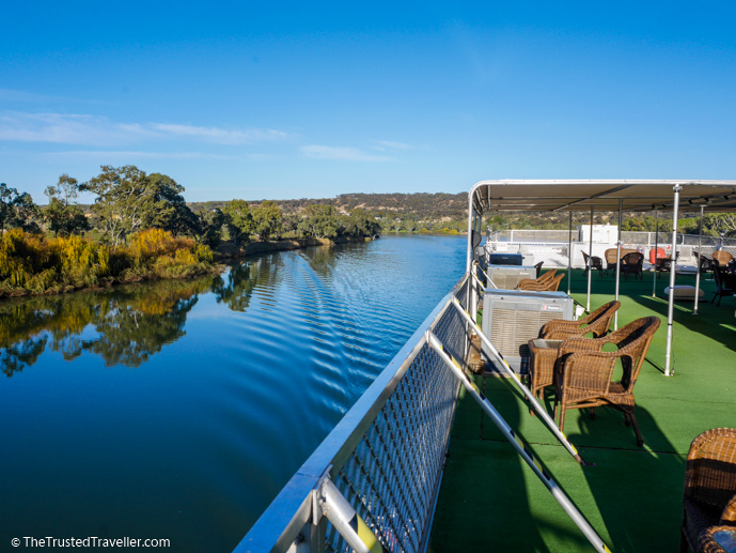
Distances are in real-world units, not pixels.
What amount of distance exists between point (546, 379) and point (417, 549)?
8.27ft

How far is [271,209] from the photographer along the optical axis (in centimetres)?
6356

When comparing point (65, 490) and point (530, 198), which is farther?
point (530, 198)

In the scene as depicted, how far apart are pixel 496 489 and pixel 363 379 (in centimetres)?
743

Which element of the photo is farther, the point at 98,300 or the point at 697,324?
the point at 98,300

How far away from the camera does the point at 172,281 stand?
28.4 m

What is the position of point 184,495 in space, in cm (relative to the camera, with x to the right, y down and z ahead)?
(-233, 277, 636)

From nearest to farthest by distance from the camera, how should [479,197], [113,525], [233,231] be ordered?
[113,525], [479,197], [233,231]

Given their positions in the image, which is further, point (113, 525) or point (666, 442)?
point (113, 525)

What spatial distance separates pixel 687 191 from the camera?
6.44 m

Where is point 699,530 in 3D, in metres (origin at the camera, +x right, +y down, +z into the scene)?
(1.23, 0.94, 1.86)

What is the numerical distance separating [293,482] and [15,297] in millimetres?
25624

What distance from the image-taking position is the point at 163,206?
150ft

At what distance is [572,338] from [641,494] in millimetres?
1261

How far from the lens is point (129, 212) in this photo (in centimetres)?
4100

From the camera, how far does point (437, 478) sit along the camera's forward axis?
3080 millimetres

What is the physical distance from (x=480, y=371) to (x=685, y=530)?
3403mm

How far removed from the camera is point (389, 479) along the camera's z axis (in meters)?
1.83

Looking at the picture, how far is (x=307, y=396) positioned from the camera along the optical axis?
374 inches

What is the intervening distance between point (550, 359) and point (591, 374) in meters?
0.53

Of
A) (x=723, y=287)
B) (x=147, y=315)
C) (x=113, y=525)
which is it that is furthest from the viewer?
(x=147, y=315)

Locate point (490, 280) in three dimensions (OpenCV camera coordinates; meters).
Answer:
(2.17, 0.08, 8.88)

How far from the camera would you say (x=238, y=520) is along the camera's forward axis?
18.7 feet
